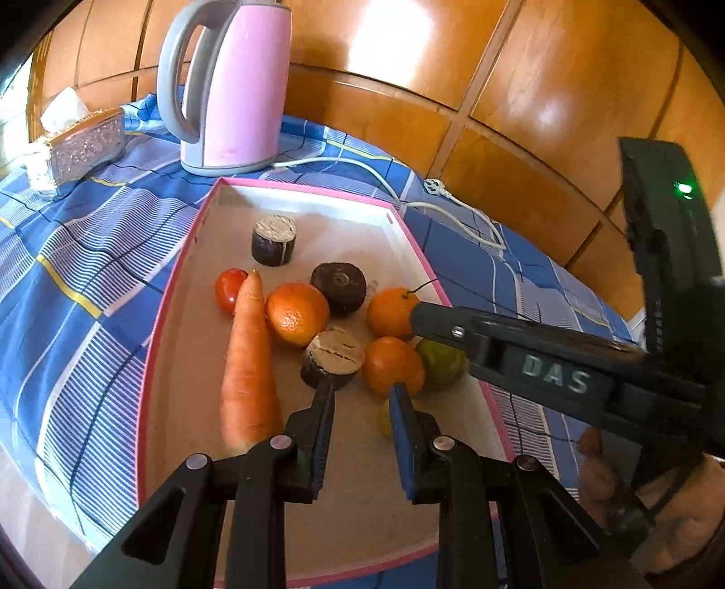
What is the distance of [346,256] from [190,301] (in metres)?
0.138

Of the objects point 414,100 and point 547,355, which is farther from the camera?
point 414,100

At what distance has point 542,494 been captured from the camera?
52mm

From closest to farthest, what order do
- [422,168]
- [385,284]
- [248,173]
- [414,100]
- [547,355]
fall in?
1. [547,355]
2. [385,284]
3. [248,173]
4. [414,100]
5. [422,168]

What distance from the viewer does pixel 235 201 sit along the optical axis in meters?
0.237

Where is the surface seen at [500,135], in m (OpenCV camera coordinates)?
(0.253, -0.323, 0.374)

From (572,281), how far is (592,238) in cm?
12.4

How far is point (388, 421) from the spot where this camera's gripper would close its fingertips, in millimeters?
32

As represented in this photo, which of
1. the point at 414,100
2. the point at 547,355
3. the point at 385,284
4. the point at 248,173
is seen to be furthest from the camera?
the point at 414,100

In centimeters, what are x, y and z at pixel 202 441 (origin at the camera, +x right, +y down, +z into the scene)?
(-7.8, 6.2, 11.2)

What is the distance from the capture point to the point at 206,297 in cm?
16.5

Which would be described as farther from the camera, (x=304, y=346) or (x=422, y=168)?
(x=422, y=168)

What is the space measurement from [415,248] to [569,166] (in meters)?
0.441

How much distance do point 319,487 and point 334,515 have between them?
0.209ft

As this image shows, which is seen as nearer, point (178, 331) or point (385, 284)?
point (178, 331)

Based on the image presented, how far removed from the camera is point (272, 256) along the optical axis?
0.650 ft

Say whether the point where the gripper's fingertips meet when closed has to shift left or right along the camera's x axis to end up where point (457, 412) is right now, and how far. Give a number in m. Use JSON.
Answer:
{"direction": "right", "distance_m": 0.065}

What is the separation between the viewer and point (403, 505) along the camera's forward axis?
123mm

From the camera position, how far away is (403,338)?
0.182 metres

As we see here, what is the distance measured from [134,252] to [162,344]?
121 mm

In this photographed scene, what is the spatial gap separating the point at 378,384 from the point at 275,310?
6.9 cm

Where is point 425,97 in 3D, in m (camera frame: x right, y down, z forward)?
(0.114, -0.376, 0.361)

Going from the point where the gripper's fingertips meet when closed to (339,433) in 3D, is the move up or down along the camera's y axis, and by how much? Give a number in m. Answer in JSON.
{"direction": "down", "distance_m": 0.029}

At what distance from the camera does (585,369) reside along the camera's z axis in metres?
0.053

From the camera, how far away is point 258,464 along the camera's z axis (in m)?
0.065

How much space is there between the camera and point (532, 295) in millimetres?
338

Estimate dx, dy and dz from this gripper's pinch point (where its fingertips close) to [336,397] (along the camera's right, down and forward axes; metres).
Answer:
(-0.013, 0.013, 0.025)
